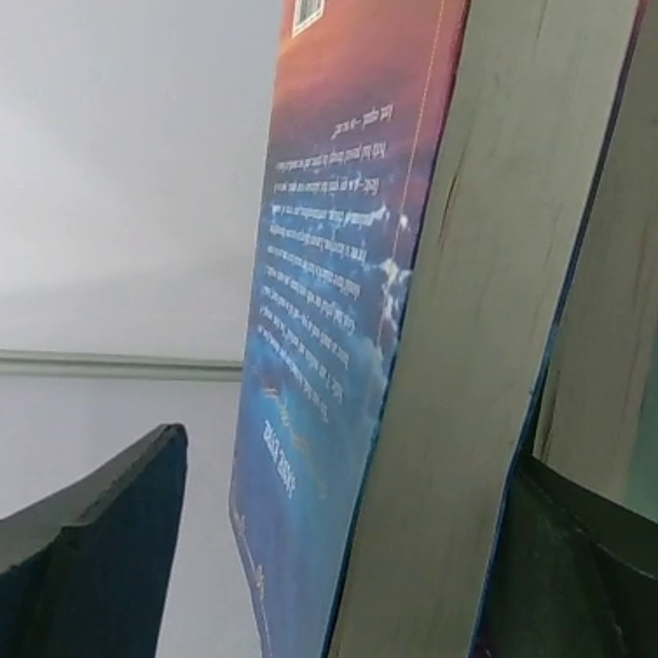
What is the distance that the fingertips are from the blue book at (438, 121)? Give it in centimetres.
7.7 cm
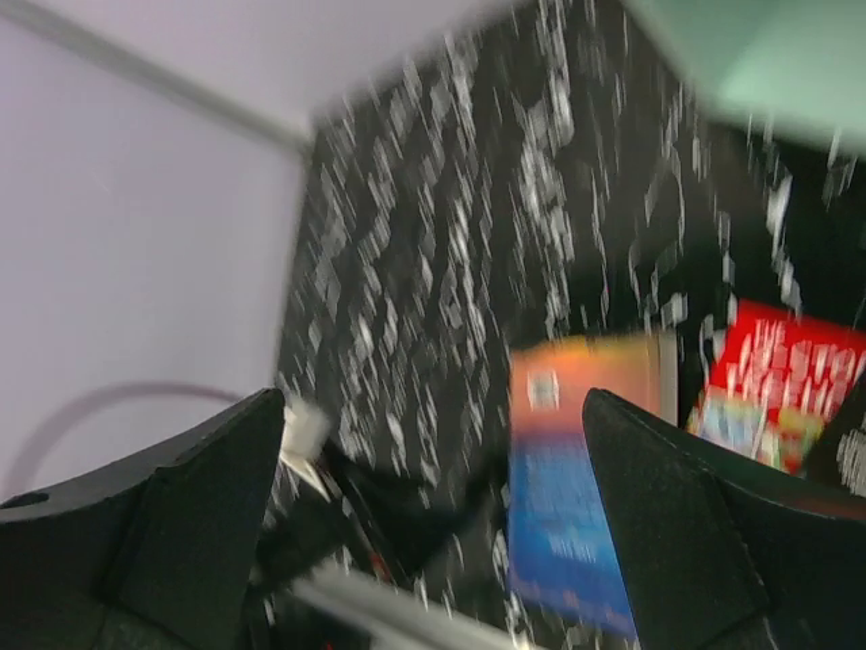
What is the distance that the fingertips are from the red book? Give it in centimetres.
30.8 cm
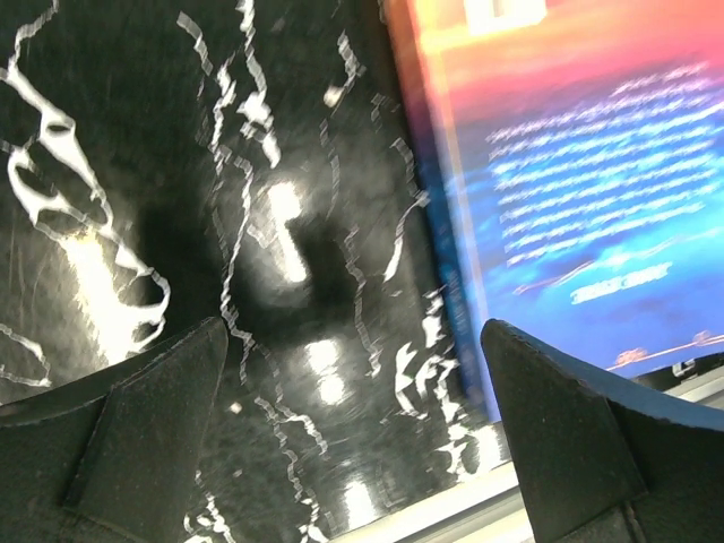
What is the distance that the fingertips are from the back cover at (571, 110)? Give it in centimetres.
12.4 cm
